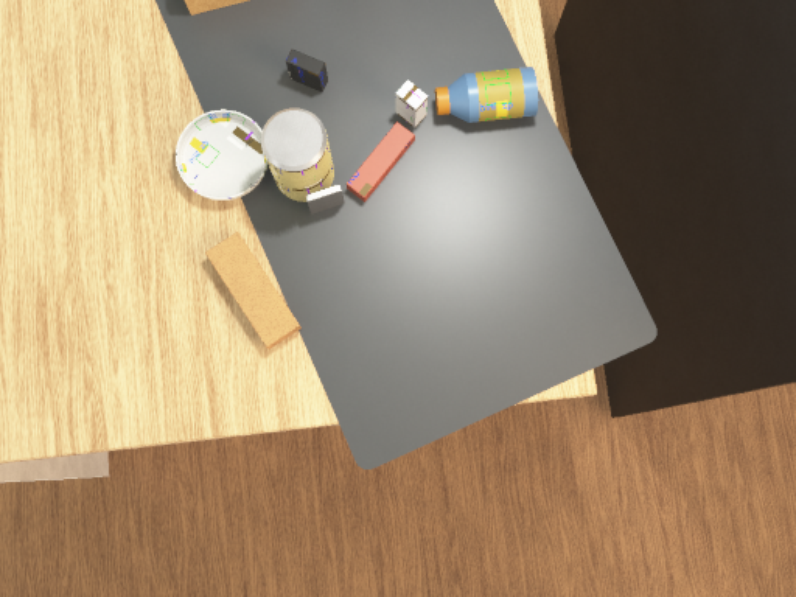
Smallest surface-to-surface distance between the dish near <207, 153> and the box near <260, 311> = 37 mm
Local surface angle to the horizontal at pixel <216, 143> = 0 deg
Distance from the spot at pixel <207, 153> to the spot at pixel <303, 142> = 168 mm
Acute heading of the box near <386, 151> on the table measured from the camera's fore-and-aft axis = 37 deg
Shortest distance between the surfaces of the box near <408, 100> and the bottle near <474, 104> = 11 mm
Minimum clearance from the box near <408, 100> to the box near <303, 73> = 86 mm
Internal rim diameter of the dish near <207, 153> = 98 mm
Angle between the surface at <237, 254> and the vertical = 90 deg
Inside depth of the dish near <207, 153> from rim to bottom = 18 mm
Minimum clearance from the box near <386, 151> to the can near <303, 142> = 17 mm
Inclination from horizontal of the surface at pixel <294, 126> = 0 deg
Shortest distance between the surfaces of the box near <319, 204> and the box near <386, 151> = 11 mm
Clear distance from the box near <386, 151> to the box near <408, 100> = 11 mm
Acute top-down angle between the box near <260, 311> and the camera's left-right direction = 56 deg
